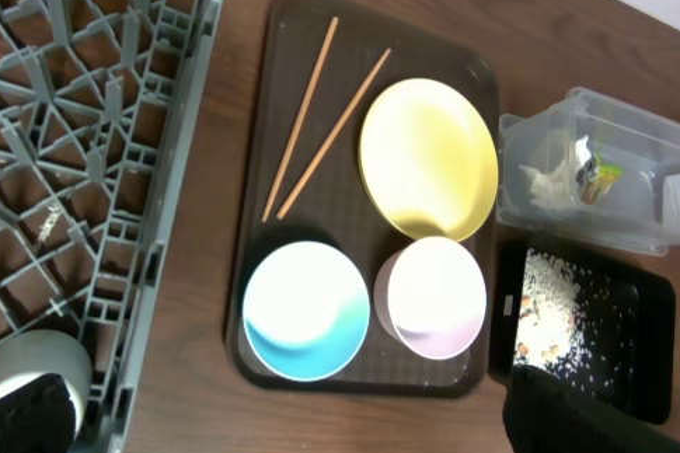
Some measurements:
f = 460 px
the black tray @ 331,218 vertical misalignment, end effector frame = down by 0.121 m
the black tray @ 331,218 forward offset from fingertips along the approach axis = 0.359 m
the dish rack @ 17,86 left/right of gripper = left
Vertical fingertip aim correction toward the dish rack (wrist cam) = up
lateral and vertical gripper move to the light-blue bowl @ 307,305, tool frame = right by 0.026 m, down by 0.186 m
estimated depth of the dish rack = 0.366 m
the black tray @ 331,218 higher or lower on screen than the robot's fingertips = higher
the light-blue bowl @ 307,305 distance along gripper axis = 0.298 m
